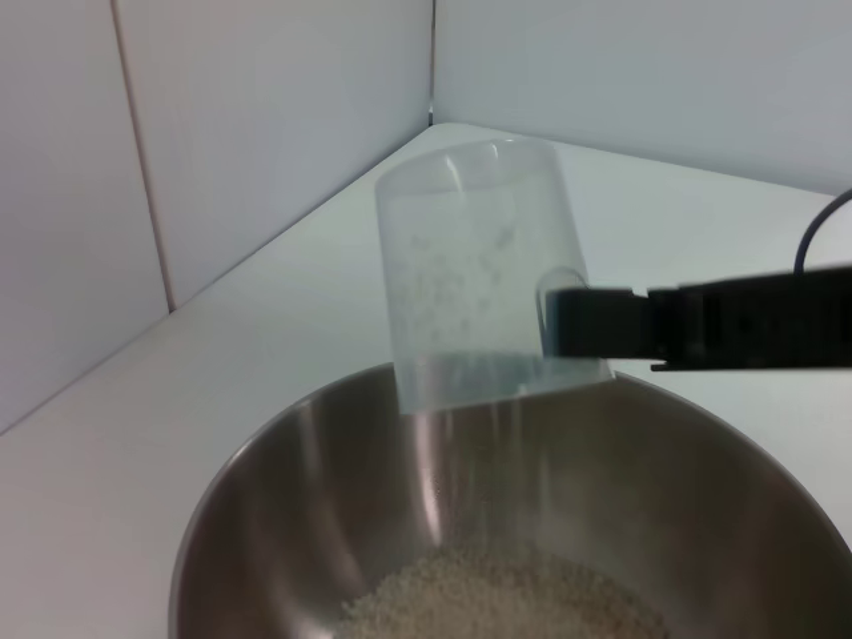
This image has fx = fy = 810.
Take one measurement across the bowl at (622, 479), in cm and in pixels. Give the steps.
Physical span ≈ 21.5 cm
Edge pixels: (201, 502), (814, 502)
Span in the image = 814 − 201 = 613 px
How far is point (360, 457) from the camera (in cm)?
34.6
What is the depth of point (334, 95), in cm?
64.0
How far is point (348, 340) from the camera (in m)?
0.511
